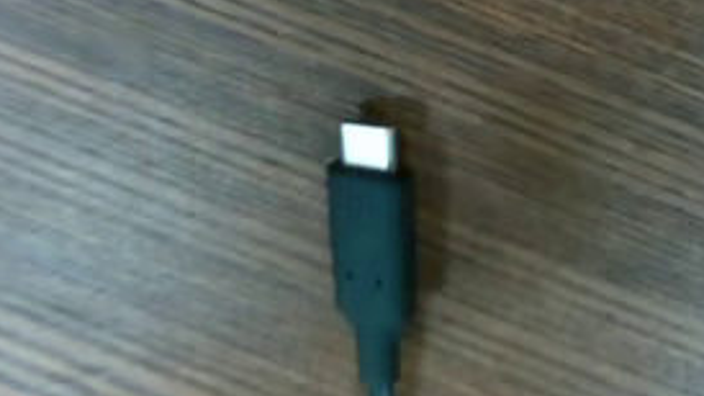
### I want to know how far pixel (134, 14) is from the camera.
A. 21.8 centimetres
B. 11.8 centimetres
B

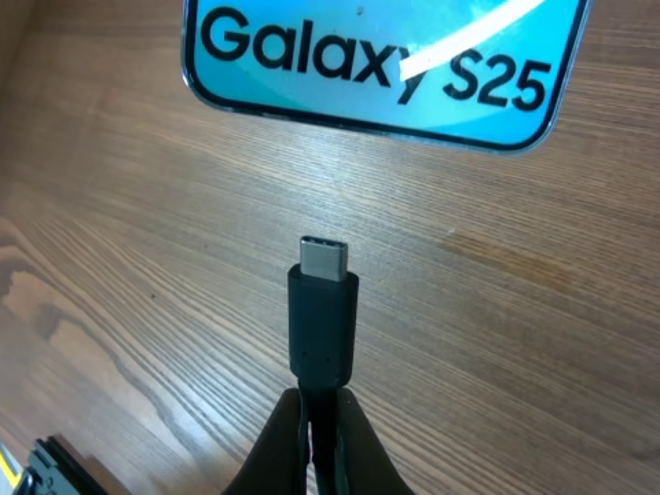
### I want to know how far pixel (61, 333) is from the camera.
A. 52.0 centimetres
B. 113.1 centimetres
A

